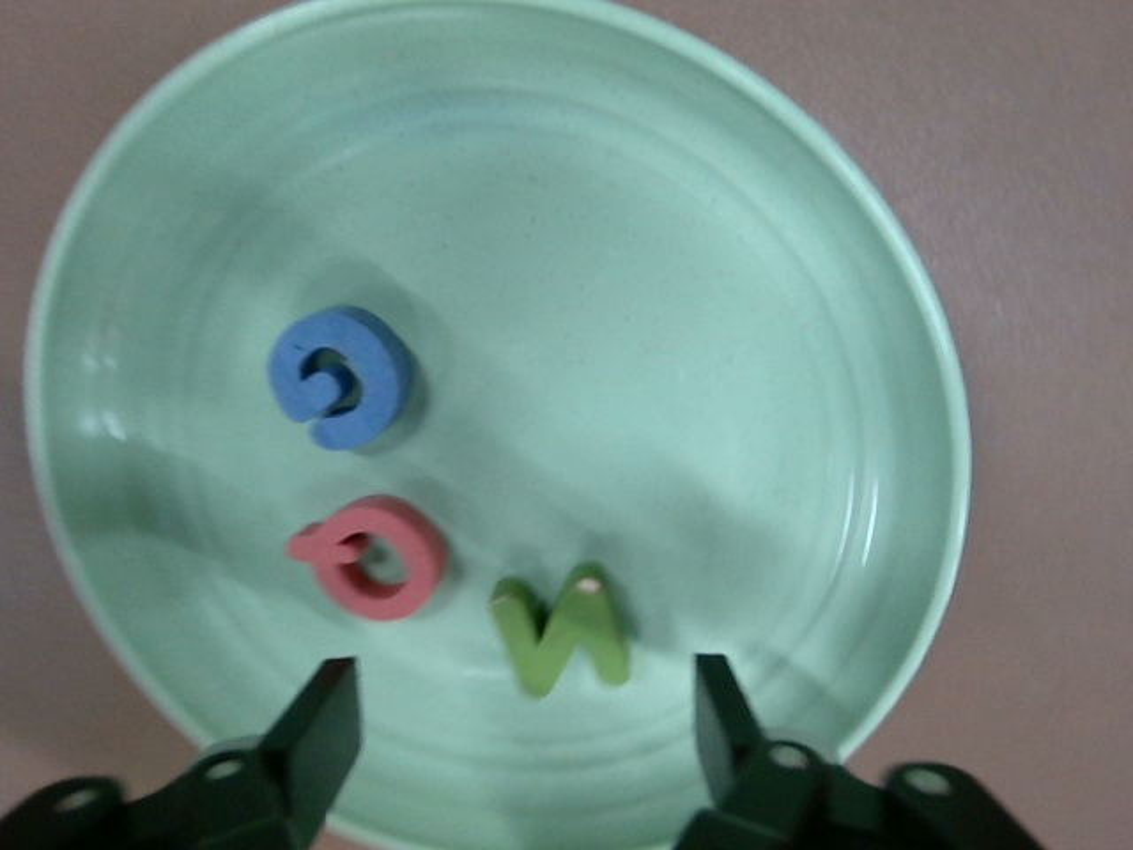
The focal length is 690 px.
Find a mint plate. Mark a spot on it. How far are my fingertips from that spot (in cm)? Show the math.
Where the fingertips would meet: pixel (525, 677), depth ≈ 16.4 cm
Mint plate: pixel (850, 355), depth ≈ 14.0 cm
Forward = object depth - fingertip depth = 14.0 - 16.4 = -2.4 cm
Right of the fingertips ≈ 6.8 cm
Down from the fingertips ≈ -7.5 cm
Straight-line distance = √(forward² + right² + down²) = √((-2.4)² + 6.8² + (-7.5)²) = 10.4 cm
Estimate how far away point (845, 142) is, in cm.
13.6
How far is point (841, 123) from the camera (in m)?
0.135
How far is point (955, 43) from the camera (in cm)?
12.9
